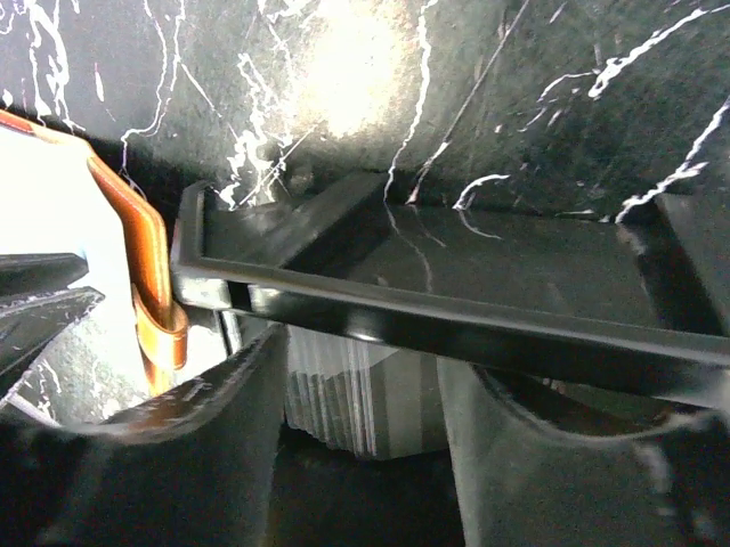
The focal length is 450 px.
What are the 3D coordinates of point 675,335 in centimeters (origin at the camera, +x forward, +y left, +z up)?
(7.9, -5.5, -1.0)

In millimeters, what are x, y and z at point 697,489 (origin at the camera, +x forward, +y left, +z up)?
(38, -28, -18)

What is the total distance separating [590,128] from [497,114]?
25 mm

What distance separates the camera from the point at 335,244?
4.85 inches

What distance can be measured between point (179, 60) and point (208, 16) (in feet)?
0.068

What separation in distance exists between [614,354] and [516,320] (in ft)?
0.060

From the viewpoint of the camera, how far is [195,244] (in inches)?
4.53

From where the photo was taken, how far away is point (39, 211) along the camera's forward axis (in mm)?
221

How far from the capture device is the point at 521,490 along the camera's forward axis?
0.228 feet

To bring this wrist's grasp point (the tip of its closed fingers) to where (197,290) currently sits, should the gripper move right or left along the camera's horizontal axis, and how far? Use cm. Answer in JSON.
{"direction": "left", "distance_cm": 3.9}

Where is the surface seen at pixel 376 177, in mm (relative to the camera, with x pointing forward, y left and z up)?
(149, -2, 34)

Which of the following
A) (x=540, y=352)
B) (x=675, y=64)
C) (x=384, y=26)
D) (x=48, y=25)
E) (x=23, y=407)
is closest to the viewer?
(x=540, y=352)

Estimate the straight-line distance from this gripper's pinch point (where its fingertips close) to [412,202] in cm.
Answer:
4.8

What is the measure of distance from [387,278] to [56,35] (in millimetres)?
172

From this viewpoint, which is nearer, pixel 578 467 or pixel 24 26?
pixel 578 467

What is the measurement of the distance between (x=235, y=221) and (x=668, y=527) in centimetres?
11.8

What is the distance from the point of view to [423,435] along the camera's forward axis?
0.571ft

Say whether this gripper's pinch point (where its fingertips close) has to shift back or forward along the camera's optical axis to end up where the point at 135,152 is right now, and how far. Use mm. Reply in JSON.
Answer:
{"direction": "forward", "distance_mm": 38}

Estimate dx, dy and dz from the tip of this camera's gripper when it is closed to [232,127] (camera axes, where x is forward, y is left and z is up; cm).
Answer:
(1.5, 4.9, 7.5)

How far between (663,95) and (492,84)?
43 mm

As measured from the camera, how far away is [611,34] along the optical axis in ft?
0.364

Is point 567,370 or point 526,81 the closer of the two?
point 567,370

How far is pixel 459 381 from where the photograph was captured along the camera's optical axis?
11.3 cm

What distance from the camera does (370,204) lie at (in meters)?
0.141

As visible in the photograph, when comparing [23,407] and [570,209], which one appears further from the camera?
[23,407]

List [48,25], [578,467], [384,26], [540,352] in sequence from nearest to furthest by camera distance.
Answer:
[578,467] → [540,352] → [384,26] → [48,25]

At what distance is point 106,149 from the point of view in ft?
0.632
